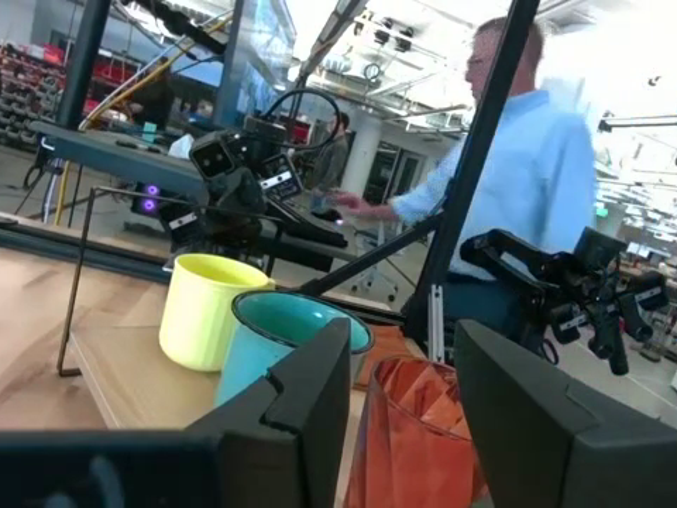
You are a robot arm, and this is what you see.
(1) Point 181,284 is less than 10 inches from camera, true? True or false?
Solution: false
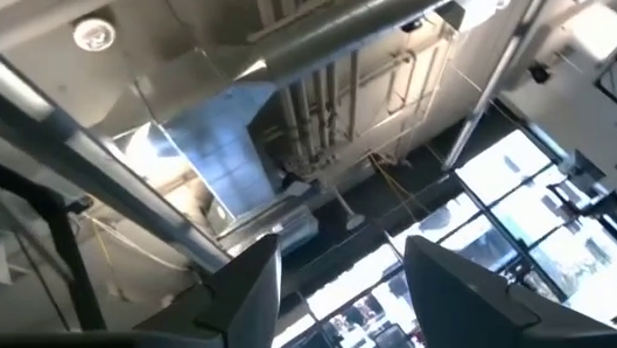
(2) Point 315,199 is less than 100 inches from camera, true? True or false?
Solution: false
